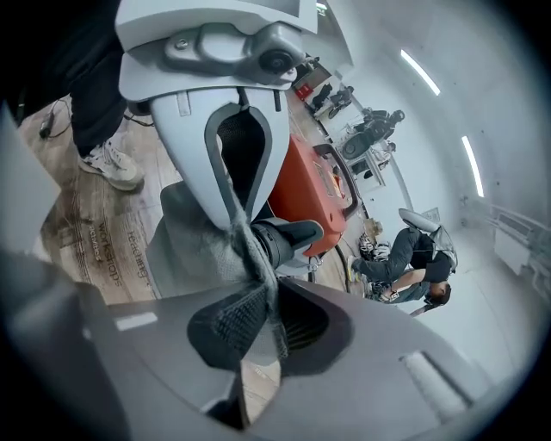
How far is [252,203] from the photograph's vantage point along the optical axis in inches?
4.69

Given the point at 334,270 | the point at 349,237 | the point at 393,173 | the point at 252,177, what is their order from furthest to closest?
the point at 393,173 > the point at 349,237 > the point at 334,270 > the point at 252,177

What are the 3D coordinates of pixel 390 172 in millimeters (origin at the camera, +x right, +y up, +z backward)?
(3428, 1270, -3054)

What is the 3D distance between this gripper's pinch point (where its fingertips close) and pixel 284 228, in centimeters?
6.2

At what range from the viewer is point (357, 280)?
57.34 inches

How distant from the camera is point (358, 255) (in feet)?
5.798

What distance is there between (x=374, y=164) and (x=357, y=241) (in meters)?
1.408

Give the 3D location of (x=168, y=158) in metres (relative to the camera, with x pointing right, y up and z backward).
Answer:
(-0.432, 0.225, -0.410)

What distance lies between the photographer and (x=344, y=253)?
1.387 meters

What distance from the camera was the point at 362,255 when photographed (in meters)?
1.811

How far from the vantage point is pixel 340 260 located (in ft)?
3.955

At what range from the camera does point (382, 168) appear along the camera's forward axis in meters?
2.851

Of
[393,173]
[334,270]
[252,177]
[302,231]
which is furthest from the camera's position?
[393,173]

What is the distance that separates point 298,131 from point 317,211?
1.992 metres

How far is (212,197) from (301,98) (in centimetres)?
535.8

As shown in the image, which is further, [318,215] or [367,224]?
[367,224]

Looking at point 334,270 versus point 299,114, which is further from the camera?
point 299,114

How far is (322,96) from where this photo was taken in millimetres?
3160

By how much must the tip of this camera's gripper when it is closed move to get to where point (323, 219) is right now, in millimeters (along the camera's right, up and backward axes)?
(68, 48, -55)

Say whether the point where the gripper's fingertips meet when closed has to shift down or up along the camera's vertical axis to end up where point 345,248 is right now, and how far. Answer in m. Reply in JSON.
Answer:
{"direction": "down", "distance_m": 0.356}

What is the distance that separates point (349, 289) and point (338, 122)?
4654 millimetres

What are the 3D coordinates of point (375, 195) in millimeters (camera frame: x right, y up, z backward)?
(3186, 610, -3543)

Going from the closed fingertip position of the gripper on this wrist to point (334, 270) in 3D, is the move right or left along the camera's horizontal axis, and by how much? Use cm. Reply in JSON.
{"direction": "right", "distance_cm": 53.4}

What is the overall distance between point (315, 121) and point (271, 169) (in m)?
4.563

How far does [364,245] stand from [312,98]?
184.61 inches

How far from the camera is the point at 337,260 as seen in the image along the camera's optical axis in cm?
117.6

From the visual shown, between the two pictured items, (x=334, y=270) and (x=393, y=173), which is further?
(x=393, y=173)
